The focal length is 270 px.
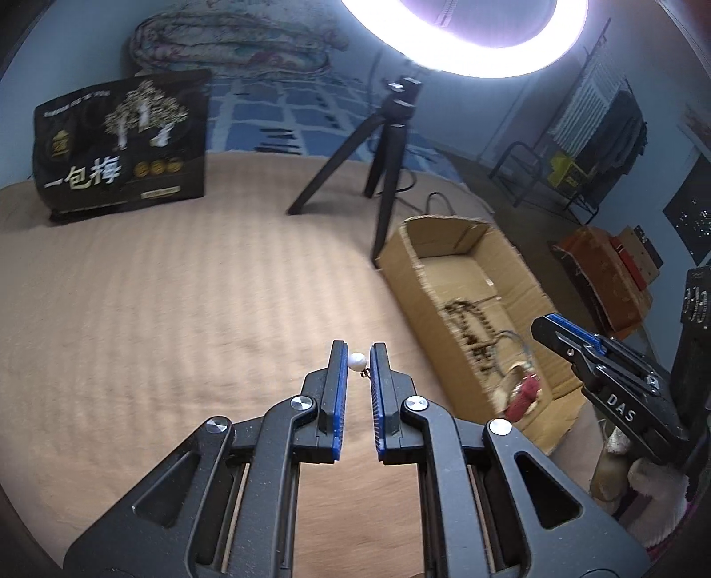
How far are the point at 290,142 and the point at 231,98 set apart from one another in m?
0.295

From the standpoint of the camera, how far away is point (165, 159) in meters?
0.219

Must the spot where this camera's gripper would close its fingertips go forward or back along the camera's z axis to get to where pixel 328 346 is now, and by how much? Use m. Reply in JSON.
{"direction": "forward", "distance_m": 0.096}

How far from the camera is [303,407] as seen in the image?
76 millimetres

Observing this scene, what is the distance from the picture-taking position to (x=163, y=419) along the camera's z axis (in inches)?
5.54

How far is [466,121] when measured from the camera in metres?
1.543

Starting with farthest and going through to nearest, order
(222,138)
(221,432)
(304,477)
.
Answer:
1. (222,138)
2. (304,477)
3. (221,432)

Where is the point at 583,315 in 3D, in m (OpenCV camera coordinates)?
(1.222, 0.189, 1.089)

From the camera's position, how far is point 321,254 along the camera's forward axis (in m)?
0.289

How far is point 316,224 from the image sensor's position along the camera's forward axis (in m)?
0.314

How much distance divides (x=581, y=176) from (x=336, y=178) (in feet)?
7.400

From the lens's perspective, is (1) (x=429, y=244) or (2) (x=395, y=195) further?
(1) (x=429, y=244)

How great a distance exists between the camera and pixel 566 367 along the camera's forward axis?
0.248 m

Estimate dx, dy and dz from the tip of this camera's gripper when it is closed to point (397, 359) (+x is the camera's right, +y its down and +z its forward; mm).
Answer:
(37, 36, 109)

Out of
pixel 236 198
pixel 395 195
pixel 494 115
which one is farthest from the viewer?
pixel 494 115

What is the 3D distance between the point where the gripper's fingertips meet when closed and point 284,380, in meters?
0.095

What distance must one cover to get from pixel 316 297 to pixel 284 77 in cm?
87.1

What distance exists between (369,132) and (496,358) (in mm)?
276

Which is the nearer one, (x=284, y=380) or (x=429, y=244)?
(x=284, y=380)

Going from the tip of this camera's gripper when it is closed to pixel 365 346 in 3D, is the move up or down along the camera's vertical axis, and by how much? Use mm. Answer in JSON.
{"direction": "down", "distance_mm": 23}

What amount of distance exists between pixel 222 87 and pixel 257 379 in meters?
0.782

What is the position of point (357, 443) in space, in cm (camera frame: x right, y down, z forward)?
(0.0, 12.3, 18.2)

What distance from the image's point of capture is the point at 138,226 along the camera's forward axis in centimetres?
22.4

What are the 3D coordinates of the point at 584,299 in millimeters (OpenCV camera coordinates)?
(1329, 112, 1188)

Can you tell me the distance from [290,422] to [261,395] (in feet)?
0.433

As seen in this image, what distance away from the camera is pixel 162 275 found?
20.7 cm

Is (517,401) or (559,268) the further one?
(559,268)
